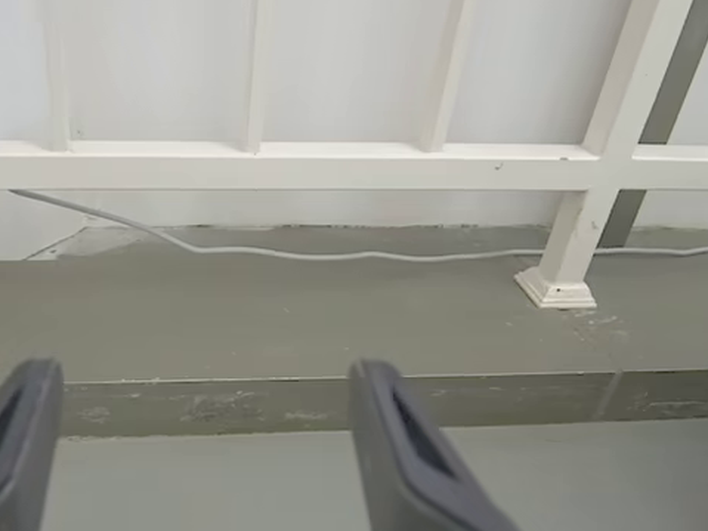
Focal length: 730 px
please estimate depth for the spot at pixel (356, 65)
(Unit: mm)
Somewhere near 974 mm.
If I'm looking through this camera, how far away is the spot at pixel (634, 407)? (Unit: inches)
33.6 in, roughly.
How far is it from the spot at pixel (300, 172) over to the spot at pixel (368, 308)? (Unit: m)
About 0.192 m.
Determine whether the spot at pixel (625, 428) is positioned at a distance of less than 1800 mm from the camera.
yes
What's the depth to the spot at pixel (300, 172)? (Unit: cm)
The spot at pixel (300, 172) sits about 74.5 cm away.
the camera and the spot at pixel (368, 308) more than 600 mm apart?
yes
